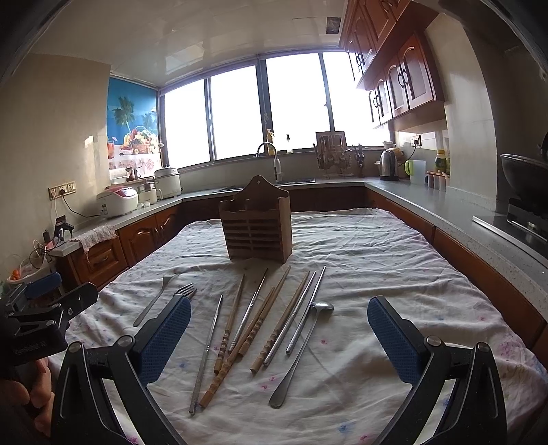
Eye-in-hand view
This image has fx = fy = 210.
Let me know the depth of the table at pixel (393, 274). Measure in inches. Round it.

13 in

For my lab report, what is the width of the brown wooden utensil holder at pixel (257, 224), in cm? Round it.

16 cm

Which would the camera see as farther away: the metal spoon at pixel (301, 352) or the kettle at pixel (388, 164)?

the kettle

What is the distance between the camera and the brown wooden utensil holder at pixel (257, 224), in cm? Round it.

44 cm

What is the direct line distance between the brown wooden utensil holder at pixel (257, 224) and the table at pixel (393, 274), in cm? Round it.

29 cm

